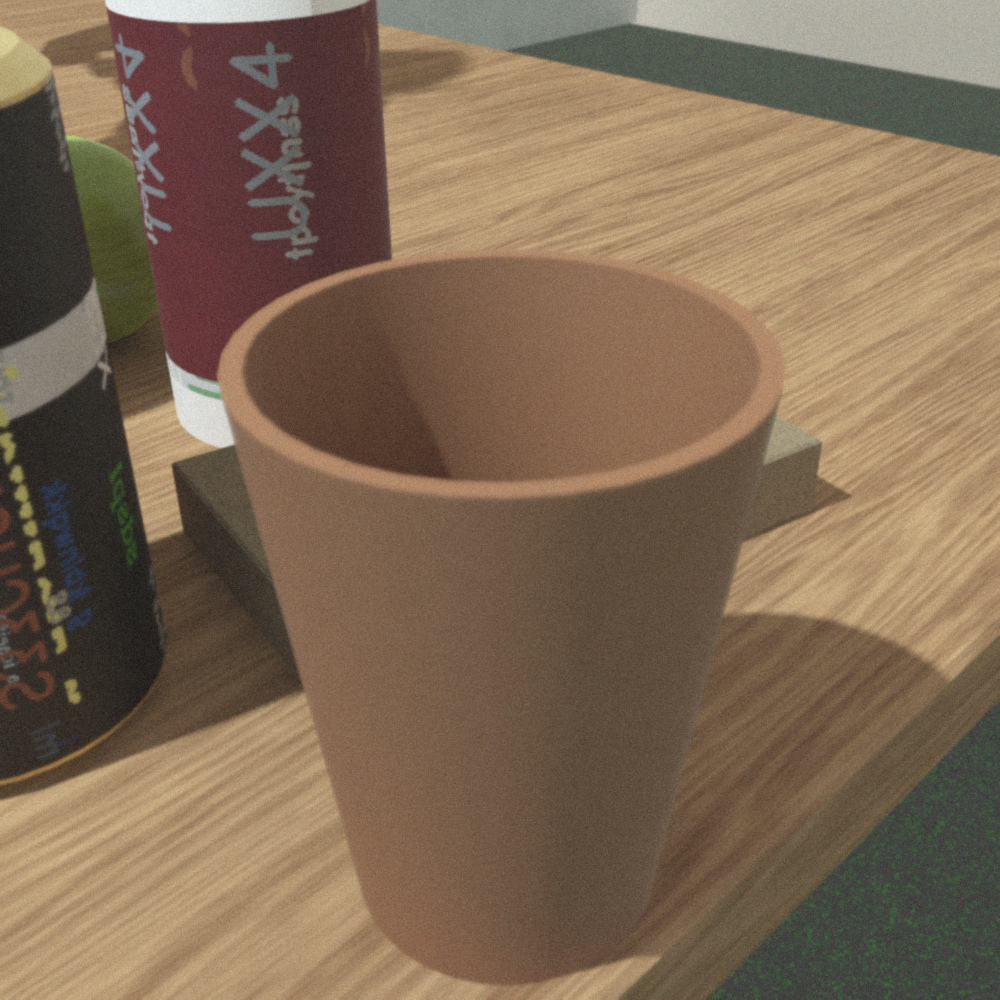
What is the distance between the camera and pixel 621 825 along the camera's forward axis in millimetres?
166

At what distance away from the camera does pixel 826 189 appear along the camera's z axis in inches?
19.80

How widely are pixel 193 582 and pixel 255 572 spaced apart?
3.3 centimetres

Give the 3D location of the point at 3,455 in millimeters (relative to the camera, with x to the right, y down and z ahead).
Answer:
(-77, -7, 186)

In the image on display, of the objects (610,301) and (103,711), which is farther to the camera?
(103,711)

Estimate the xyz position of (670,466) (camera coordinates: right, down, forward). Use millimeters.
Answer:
(18, -4, 128)

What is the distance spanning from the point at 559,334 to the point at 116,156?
224 millimetres

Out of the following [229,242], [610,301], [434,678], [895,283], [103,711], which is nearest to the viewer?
[434,678]

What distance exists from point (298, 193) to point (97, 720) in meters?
0.133

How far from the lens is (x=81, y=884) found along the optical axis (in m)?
0.200

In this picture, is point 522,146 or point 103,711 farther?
point 522,146

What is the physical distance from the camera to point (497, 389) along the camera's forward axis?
7.48 inches

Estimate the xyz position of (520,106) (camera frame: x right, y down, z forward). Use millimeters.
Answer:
(11, -204, 621)

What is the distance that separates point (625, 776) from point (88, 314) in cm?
11.5

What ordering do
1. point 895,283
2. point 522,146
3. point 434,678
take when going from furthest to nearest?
point 522,146, point 895,283, point 434,678

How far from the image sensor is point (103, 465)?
0.679 ft

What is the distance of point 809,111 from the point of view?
410.2cm

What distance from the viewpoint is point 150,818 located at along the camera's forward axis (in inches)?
8.35

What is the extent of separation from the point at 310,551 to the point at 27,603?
0.084 metres

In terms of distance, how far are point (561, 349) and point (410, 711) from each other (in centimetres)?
6.6

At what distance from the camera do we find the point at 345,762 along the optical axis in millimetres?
165

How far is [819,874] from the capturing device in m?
0.231
